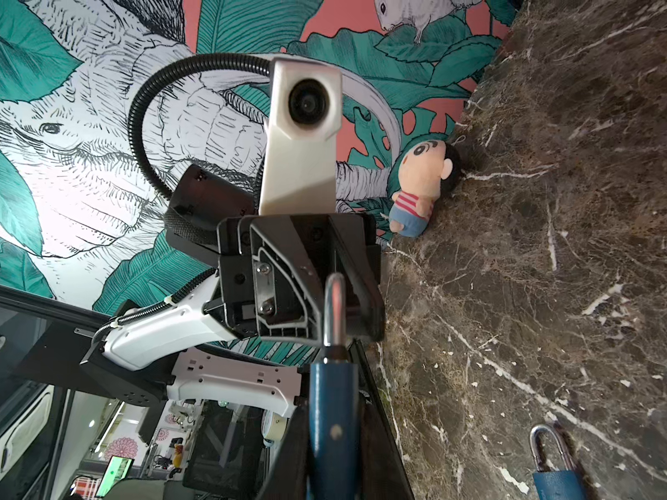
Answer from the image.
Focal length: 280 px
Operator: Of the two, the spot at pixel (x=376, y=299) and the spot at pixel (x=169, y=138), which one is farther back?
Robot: The spot at pixel (x=169, y=138).
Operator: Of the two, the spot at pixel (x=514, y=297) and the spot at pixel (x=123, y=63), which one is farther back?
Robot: The spot at pixel (x=123, y=63).
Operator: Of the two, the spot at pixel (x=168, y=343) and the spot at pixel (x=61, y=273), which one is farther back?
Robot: The spot at pixel (x=61, y=273).
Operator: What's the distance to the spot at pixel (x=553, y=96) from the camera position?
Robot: 406 millimetres.
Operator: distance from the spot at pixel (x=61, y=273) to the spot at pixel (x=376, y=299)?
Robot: 841 millimetres.
